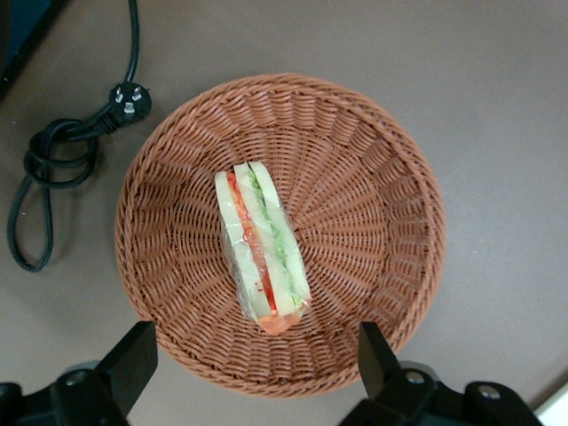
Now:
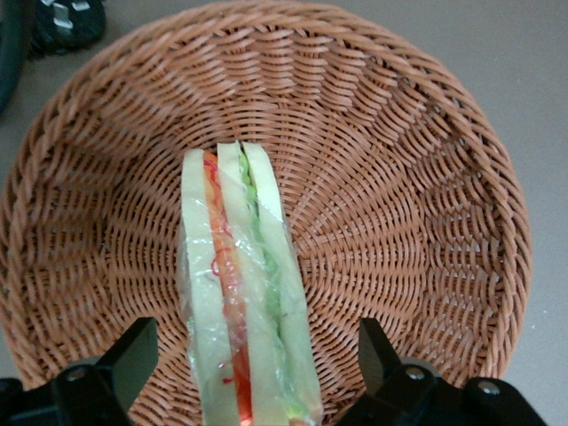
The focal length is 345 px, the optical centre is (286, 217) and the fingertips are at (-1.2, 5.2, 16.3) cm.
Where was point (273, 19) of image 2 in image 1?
[254, 88]
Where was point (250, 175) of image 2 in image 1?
[257, 182]
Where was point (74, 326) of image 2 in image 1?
[166, 294]
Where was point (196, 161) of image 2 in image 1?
[223, 179]
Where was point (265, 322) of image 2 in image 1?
[276, 260]
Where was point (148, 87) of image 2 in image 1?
[186, 140]
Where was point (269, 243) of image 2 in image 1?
[273, 220]
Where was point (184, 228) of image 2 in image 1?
[223, 220]
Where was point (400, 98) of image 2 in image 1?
[342, 118]
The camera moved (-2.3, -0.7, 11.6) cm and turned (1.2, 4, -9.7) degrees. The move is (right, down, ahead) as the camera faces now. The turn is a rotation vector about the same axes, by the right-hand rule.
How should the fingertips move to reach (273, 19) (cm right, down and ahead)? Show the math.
Same point in image 1: (254, 88)
Lens distortion: small
Without the rotation = (254, 88) rotated by (-1.2, -4, 9.7) degrees = (252, 90)
Disparity in y = 90 - 19 = 71 px
Pixels from centre = 90 - 217 = -127 px
Depth = (focal length · move down - pixels from centre · move ahead) / disparity = (345 · (-0.7) - (-127) · 11.6) / 71 = (-241.5 - (-1473.2)) / 71 = 1231.7 / 71 = 17.3 cm
Right of the camera = (x - centre x) · depth / focal length = (273 - 286) · 17.3 / 345 = -0.7 cm
Down from the camera = (y - centre y) · depth / focal length = (19 - 217) · 17.3 / 345 = -9.9 cm
From the fingertips = (right, down, depth) - fingertips = (-0.7, -9.9, 17.3) - (-1.2, 5.2, 16.3) = (0.5, -15.1, 1.0) cm
If I closed now, would that point be between the fingertips? no
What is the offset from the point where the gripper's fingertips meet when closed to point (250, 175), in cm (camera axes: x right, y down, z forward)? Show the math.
Same point in image 1: (257, 182)
Lens distortion: small, but the parallax is too slight for a reliable depth
Depth by eye ≈ 18.6 cm
Right of the camera = (x - centre x) · depth / focal length = (250 - 286) · 18.6 / 345 = -1.9 cm
Down from the camera = (y - centre y) · depth / focal length = (175 - 217) · 18.6 / 345 = -2.3 cm
From the fingertips = (right, down, depth) - fingertips = (-1.9, -2.3, 18.6) - (-1.2, 5.2, 16.3) = (-0.7, -7.5, 2.3) cm
If I closed now, would that point be between the fingertips? no
